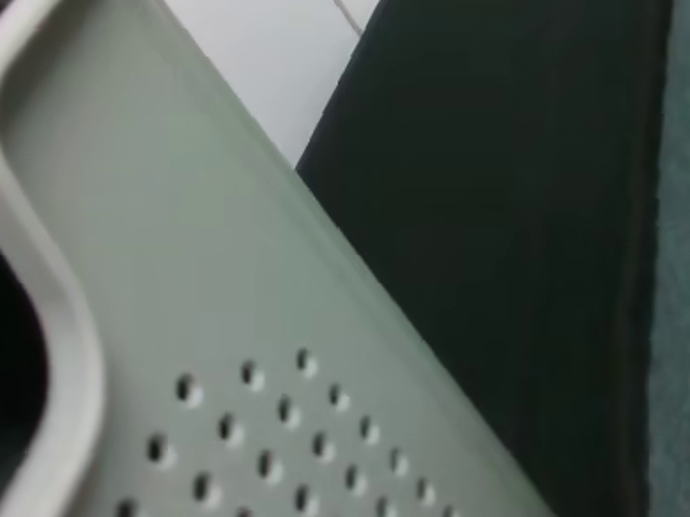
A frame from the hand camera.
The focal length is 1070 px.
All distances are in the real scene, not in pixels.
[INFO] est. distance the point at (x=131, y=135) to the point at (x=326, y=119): 15.0 inches
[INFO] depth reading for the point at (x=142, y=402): 6.3 inches
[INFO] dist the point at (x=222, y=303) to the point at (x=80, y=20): 2.0 inches
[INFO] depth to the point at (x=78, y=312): 5.8 inches
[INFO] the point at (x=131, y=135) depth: 6.7 inches
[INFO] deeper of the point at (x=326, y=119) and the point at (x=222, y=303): The point at (x=326, y=119)
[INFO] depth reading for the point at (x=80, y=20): 6.6 inches
